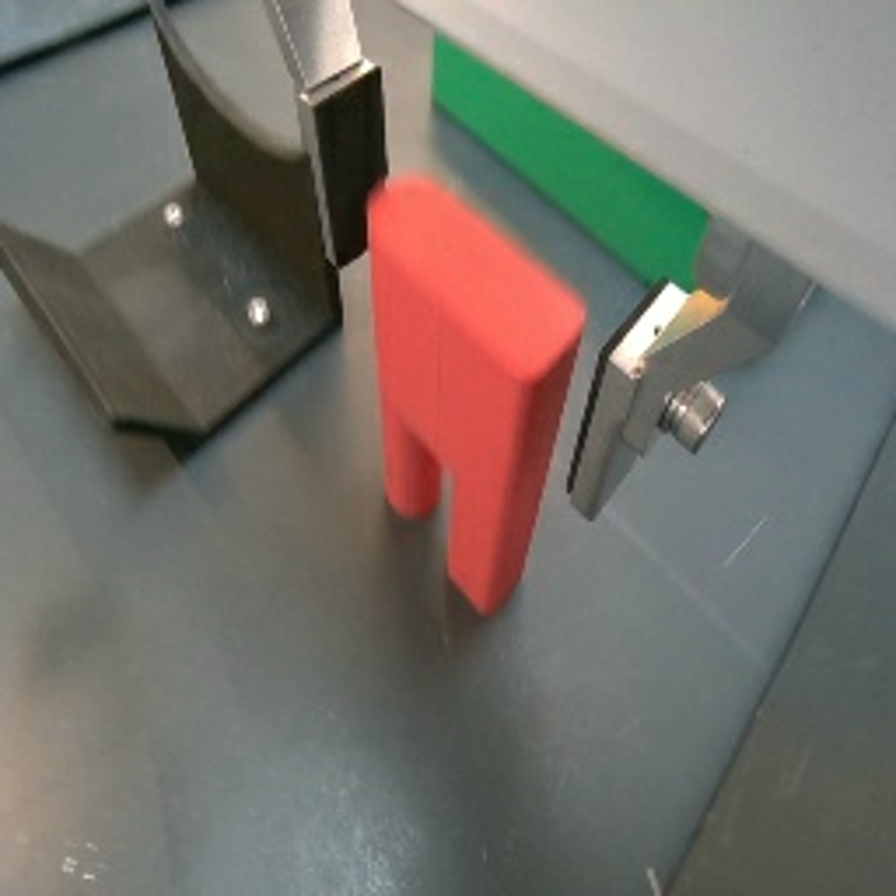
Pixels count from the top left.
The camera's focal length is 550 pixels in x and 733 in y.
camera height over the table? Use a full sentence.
The camera is 190 mm above the table.
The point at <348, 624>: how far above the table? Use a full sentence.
Measured up from the table, the point at <348, 624> is at 0 mm.
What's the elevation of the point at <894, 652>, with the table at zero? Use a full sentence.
Measured up from the table, the point at <894, 652> is at 30 mm.
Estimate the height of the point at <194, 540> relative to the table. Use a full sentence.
Relative to the table, the height of the point at <194, 540> is 0 mm.
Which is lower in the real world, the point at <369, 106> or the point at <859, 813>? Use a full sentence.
Of the point at <369, 106> and the point at <859, 813>, the point at <859, 813> is lower.
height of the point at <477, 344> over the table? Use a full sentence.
The point at <477, 344> is 97 mm above the table.
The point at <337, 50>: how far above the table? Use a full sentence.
Relative to the table, the height of the point at <337, 50> is 123 mm.
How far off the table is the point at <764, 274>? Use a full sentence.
Relative to the table, the height of the point at <764, 274> is 134 mm.
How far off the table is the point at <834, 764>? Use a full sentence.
Relative to the table, the height of the point at <834, 764> is 28 mm.
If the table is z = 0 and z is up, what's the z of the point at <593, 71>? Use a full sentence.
Measured up from the table, the point at <593, 71> is at 153 mm.
